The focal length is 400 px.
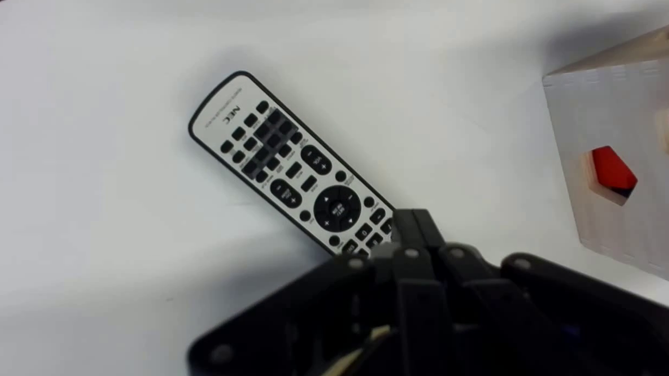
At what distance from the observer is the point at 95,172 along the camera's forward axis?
0.241 m

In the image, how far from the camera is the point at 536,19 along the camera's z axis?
0.910ft

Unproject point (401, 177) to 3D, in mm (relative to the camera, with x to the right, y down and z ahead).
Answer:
(47, -8, 277)

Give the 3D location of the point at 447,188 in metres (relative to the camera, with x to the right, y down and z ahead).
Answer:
(0.081, 0.000, 0.284)

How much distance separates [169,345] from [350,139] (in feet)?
0.599

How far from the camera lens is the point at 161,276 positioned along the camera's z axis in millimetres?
257

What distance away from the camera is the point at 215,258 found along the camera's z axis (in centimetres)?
26.2

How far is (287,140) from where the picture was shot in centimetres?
23.6

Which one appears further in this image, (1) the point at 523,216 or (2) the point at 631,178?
(1) the point at 523,216

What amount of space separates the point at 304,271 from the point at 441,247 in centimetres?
15.7

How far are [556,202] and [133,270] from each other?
304 millimetres

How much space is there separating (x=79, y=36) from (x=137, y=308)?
0.168m

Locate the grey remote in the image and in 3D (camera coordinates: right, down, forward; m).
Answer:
(290,169), at (-0.026, -0.011, 0.238)

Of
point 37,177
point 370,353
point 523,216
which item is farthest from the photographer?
point 523,216

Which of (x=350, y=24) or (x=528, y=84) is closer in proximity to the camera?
(x=350, y=24)

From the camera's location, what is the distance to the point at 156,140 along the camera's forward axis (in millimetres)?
244

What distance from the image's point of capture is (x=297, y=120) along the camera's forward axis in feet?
0.775

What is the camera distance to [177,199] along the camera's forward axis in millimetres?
252
